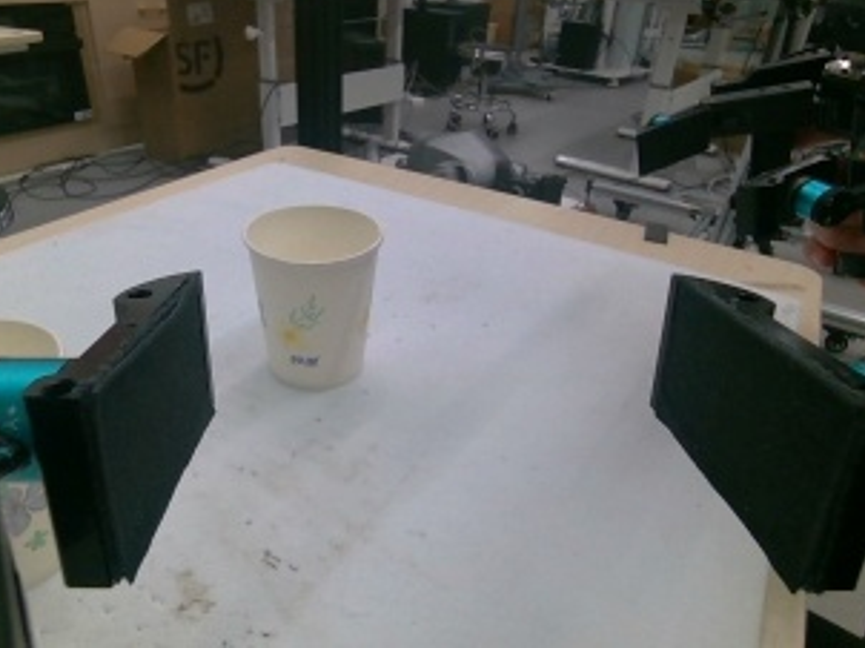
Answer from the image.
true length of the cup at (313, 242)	10.0 cm
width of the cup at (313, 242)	5.6 cm
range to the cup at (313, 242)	34.7 cm
